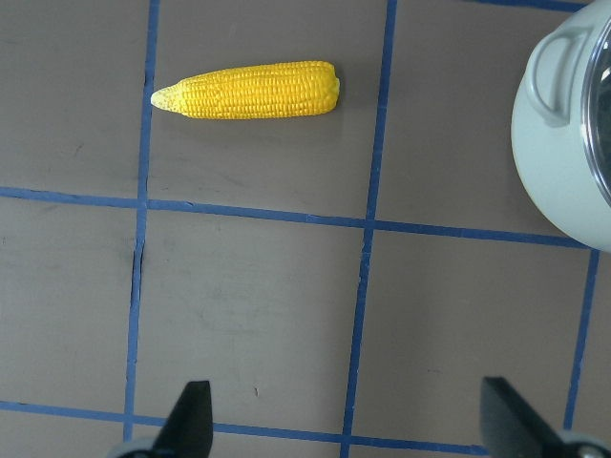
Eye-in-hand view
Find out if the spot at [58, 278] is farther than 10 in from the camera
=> yep
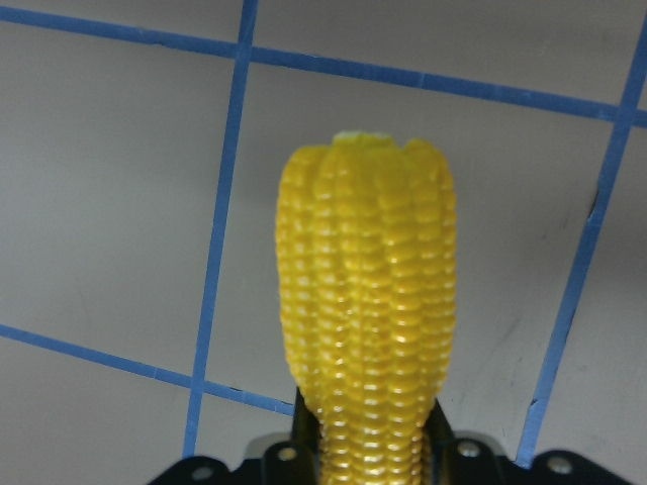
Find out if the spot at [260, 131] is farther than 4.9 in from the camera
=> yep
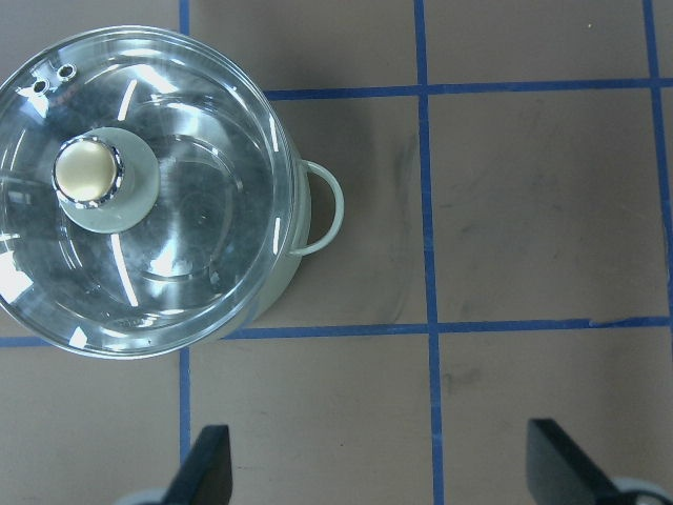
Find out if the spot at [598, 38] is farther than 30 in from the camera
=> nope
